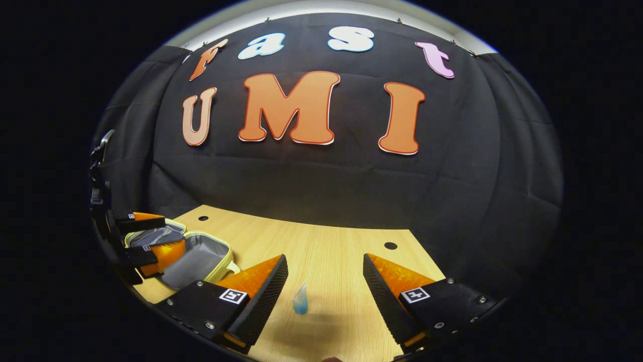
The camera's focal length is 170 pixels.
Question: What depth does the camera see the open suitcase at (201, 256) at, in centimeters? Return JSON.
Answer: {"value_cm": 36}

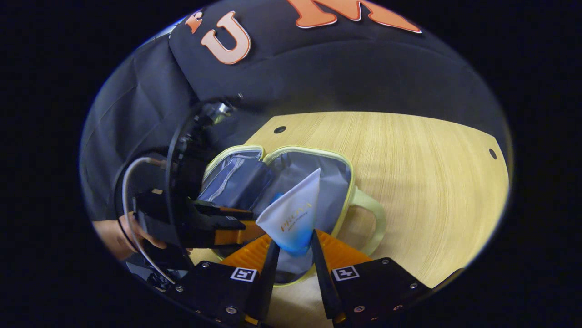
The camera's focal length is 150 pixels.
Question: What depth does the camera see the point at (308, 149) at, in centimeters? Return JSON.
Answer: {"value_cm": 31}

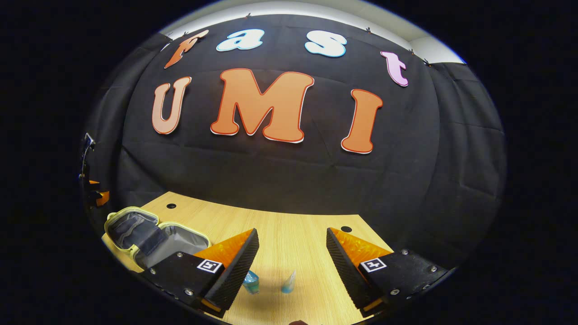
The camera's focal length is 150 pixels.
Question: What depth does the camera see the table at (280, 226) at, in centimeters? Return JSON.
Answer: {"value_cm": 56}

